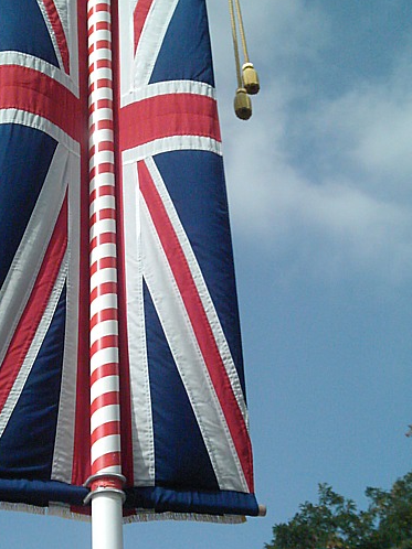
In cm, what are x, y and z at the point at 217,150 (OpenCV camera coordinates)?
(8, -89, 712)

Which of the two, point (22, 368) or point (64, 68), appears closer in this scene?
point (22, 368)

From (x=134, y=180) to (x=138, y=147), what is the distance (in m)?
0.28

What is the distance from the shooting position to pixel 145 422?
6.04 metres

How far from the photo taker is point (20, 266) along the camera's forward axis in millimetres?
6152

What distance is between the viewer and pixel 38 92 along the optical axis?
6.73 metres

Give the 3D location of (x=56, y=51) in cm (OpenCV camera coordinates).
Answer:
(-106, -160, 704)

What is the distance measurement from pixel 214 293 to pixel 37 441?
157cm

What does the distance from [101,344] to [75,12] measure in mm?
2709

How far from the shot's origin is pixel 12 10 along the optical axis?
6.97 meters

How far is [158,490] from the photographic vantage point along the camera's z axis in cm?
589

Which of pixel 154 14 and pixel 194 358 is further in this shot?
pixel 154 14

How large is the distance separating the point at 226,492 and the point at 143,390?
0.80 metres

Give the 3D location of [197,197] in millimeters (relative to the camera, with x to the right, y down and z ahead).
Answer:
(-61, -531, 6877)

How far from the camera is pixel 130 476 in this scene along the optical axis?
5877mm

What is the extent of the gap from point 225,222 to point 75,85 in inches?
57.9

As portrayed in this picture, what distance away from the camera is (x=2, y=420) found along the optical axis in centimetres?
570

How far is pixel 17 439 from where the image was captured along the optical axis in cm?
569

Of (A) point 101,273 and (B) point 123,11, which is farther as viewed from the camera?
(B) point 123,11

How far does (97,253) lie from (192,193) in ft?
2.76

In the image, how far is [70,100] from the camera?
22.9 feet
